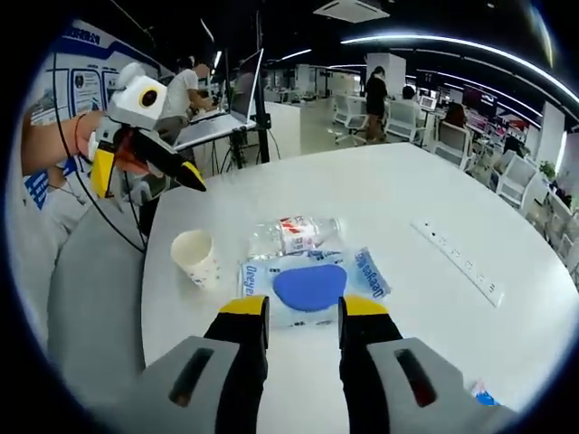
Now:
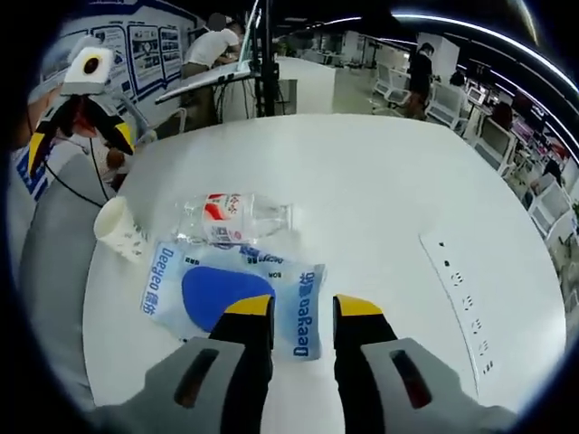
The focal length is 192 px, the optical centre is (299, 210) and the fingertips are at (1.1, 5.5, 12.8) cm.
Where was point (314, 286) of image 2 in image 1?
[367, 259]
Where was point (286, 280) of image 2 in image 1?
[347, 262]
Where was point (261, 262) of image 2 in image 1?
[326, 257]
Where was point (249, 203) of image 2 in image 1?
[310, 220]
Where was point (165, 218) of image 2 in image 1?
[233, 247]
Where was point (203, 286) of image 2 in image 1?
[294, 282]
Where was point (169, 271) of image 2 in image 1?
[259, 282]
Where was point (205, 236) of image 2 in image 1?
[283, 249]
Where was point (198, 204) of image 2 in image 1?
[274, 227]
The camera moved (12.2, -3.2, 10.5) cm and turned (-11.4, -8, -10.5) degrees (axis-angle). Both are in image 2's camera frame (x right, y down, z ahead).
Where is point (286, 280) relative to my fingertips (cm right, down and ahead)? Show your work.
Match in image 1: (347, 262)
Lens distortion: small
With the camera's turn undone = (347, 262) rotated by (11.4, 8, 10.5) degrees = (367, 234)
Disparity in x = 367 - 286 = 81 px
Pixels from centre = 367 - 299 = 68 px
Depth = (focal length * move right - pixels from centre * move ahead) / disparity = (192 * 12.2 - 68 * 10.5) / 81 = (2342.4 - 714) / 81 = 1628.4 / 81 = 20.1 cm
Right of the camera ~ -1.5 cm
Down from the camera ~ 7.8 cm
From the fingertips = (right, down, depth) - fingertips = (-1.5, 7.8, 20.1) - (1.1, 5.5, 12.8) = (-2.6, 2.3, 7.3) cm
Between the fingers? no
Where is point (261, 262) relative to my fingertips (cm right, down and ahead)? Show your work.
Match in image 1: (326, 257)
Lens distortion: small
With the camera's turn undone = (326, 257) rotated by (11.4, 8, 10.5) degrees = (347, 225)
Disparity in x = 347 - 261 = 86 px
Pixels from centre = 347 - 299 = 48 px
Depth = (focal length * move right - pixels from centre * move ahead) / disparity = (192 * 12.2 - 48 * 10.5) / 86 = (2342.4 - 504) / 86 = 1838.4 / 86 = 21.4 cm
Right of the camera ~ -4.5 cm
Down from the camera ~ 6.1 cm
From the fingertips = (right, down, depth) - fingertips = (-4.5, 6.1, 21.4) - (1.1, 5.5, 12.8) = (-5.6, 0.6, 8.6) cm
Between the fingers? no
